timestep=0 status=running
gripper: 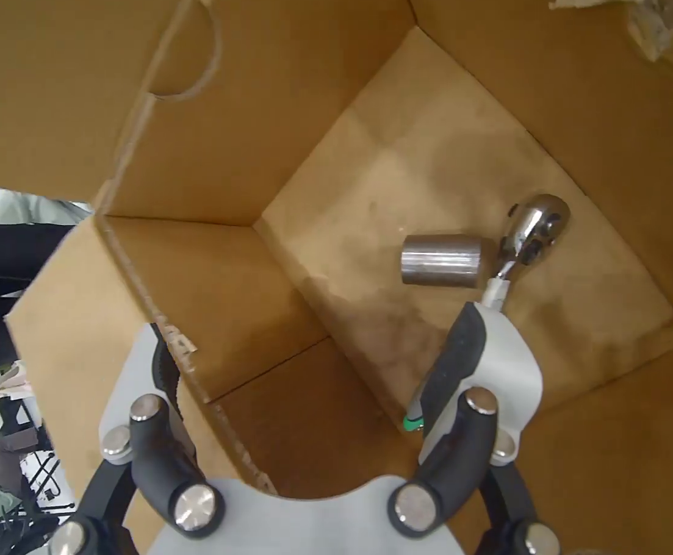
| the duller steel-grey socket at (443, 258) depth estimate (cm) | 21.4 |
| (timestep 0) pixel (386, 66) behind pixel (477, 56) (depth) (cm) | 5.7 |
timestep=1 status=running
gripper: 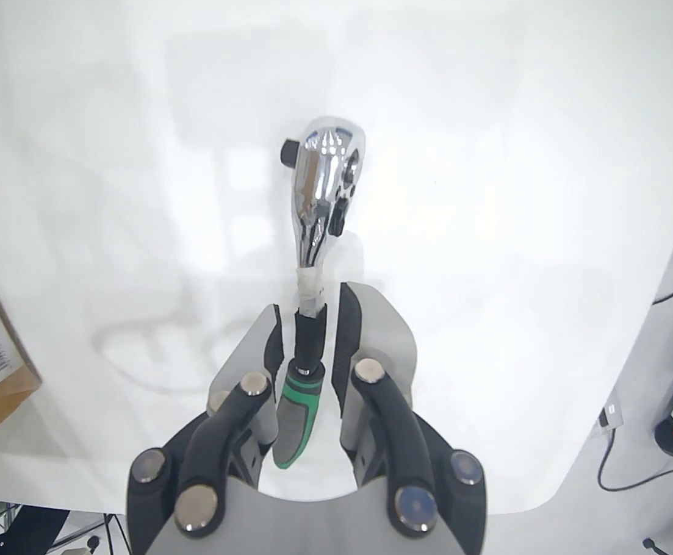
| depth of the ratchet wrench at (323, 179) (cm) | 10.8 |
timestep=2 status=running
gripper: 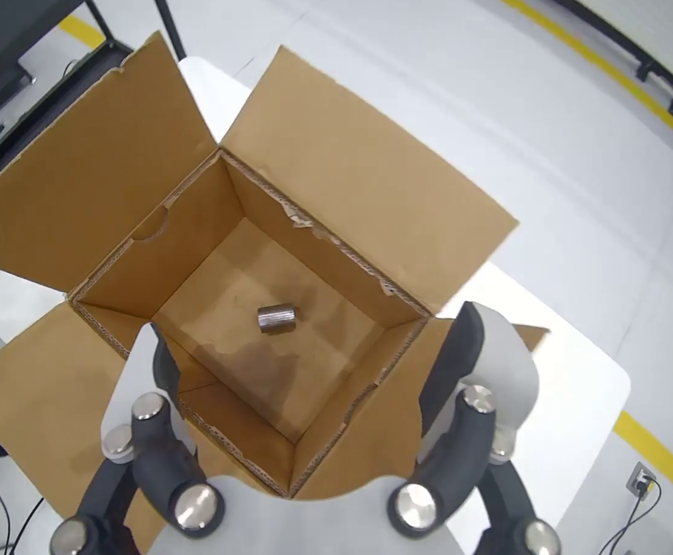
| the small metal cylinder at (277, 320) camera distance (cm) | 41.2 |
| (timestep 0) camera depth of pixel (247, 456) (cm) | 15.6 |
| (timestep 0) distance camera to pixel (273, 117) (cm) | 21.2 |
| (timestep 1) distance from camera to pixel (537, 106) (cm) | 13.0 |
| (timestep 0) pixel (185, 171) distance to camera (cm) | 20.1 |
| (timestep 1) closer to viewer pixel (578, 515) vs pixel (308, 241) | pixel (308, 241) |
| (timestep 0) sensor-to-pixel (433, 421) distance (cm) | 8.2 |
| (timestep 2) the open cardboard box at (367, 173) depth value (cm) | 30.3 |
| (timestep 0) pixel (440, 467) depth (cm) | 6.2 |
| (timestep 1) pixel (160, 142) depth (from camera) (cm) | 13.1 |
